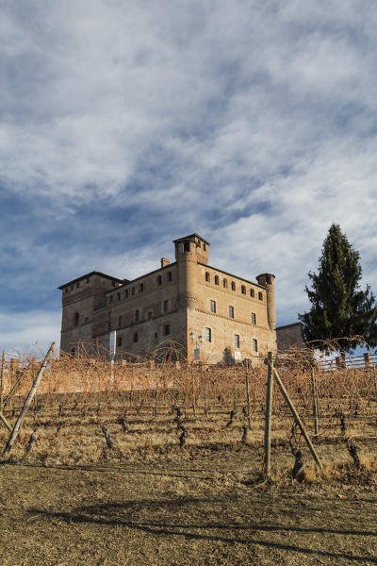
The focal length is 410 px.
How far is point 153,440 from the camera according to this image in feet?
34.1

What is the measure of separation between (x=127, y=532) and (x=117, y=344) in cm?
4038

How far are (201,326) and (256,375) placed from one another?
889 inches

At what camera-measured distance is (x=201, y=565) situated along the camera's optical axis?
3797mm

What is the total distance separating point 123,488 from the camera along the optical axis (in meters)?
6.14

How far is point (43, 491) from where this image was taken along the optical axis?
5934mm

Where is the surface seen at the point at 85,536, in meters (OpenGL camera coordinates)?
(-1.09, -2.68, -4.39)

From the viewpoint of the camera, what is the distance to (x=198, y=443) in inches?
397

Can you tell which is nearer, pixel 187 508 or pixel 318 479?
pixel 187 508

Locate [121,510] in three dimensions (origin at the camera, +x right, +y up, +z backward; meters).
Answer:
(-0.84, -2.82, -5.14)

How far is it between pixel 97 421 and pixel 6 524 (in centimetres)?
933

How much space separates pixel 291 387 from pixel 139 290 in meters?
27.3

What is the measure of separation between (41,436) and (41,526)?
6.72 m

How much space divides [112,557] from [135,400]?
16508 millimetres

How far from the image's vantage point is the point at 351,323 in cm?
3173

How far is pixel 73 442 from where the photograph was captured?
9844 millimetres

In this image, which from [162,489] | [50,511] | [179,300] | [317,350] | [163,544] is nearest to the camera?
[163,544]

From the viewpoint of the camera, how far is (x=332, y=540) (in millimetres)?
4336

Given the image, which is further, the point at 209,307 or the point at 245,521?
the point at 209,307

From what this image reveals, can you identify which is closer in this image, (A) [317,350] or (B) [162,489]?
(B) [162,489]

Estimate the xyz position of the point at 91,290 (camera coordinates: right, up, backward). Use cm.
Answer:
(-1096, -80, -4709)

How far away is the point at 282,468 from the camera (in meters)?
7.15

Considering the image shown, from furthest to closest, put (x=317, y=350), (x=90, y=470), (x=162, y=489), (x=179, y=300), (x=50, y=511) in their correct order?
(x=179, y=300)
(x=317, y=350)
(x=90, y=470)
(x=162, y=489)
(x=50, y=511)
